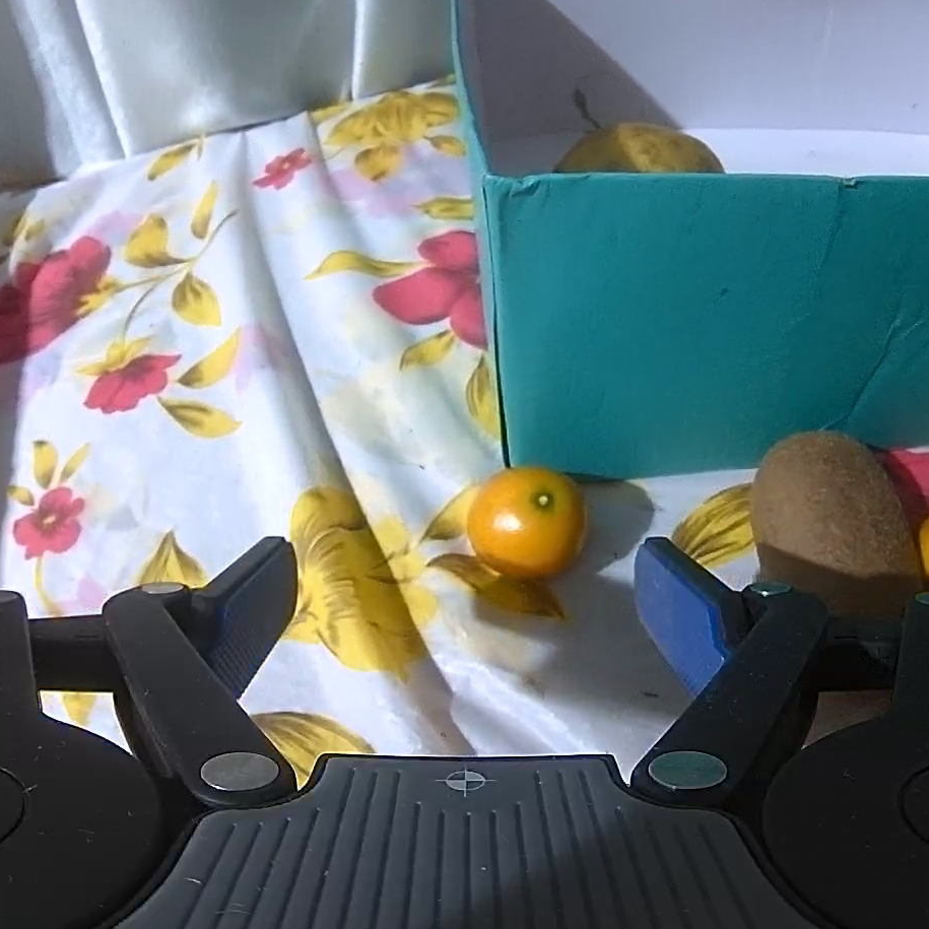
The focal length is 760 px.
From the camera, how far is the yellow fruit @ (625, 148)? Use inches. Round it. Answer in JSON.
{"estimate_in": 10}
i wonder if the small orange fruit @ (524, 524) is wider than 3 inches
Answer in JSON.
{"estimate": false}
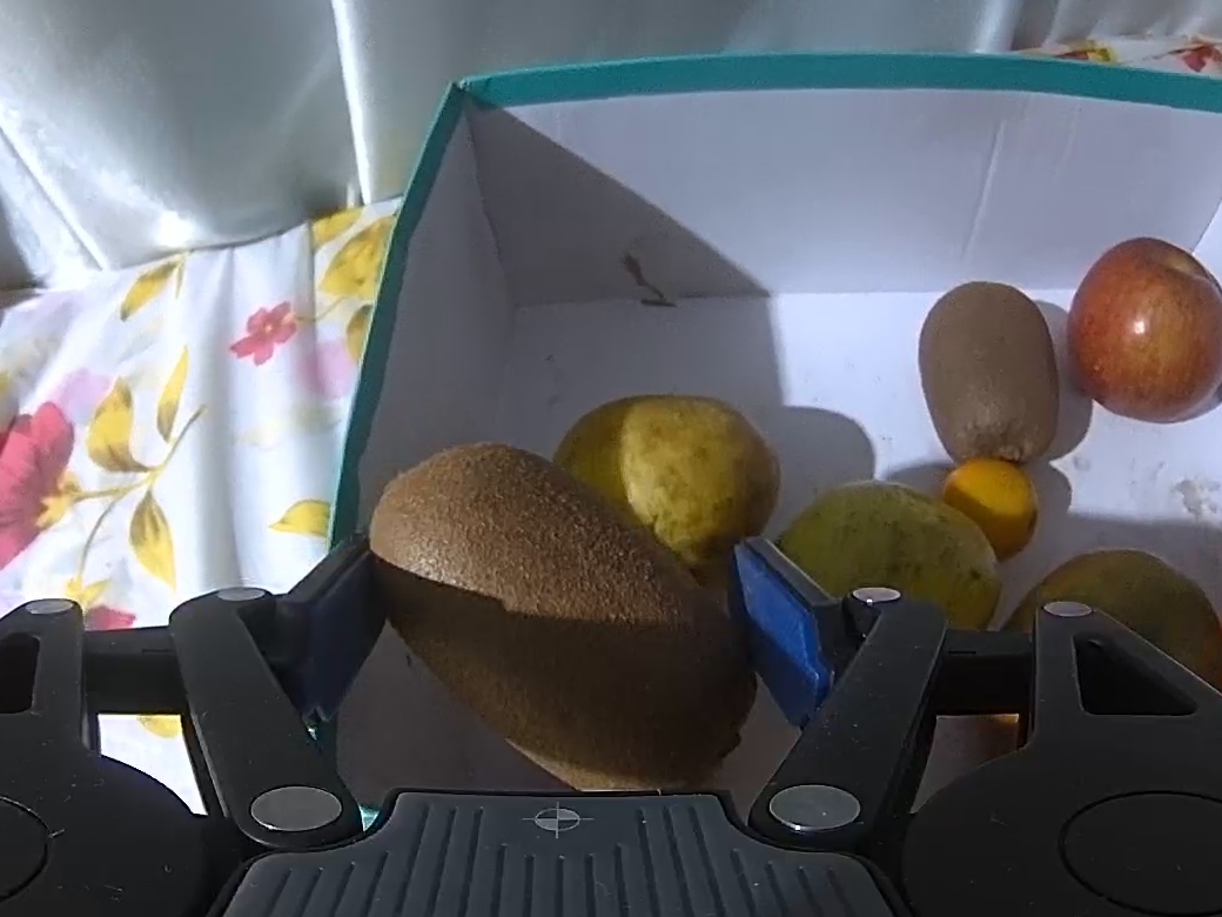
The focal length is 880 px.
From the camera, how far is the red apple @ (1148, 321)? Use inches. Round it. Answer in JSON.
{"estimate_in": 9}
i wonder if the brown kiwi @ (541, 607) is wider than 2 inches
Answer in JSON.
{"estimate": false}
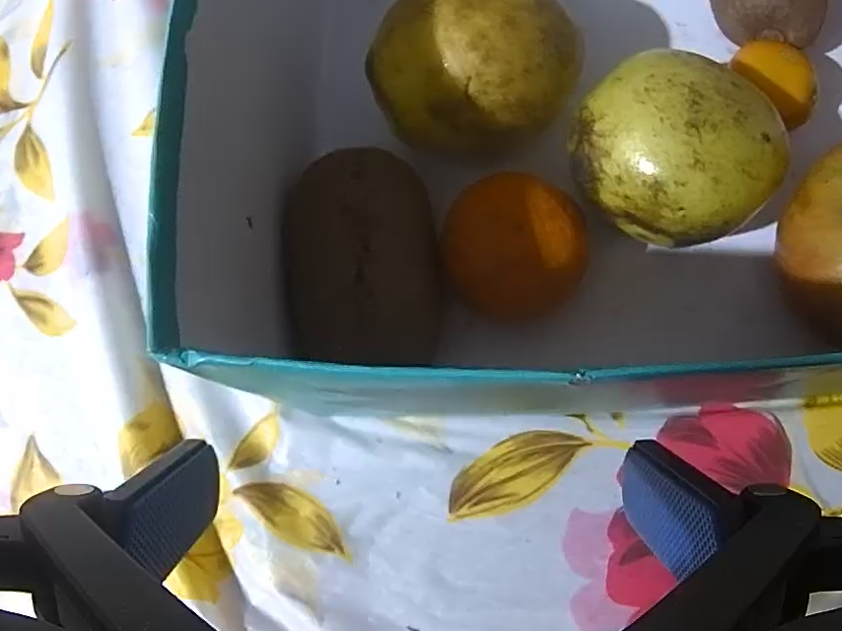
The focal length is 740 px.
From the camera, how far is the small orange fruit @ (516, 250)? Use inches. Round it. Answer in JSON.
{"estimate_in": 8}
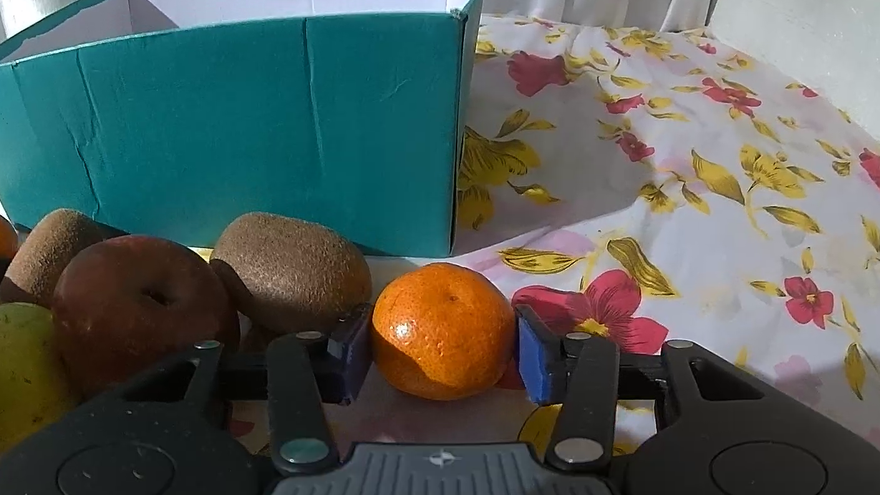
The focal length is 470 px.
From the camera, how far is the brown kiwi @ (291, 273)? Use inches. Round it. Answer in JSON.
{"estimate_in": 6}
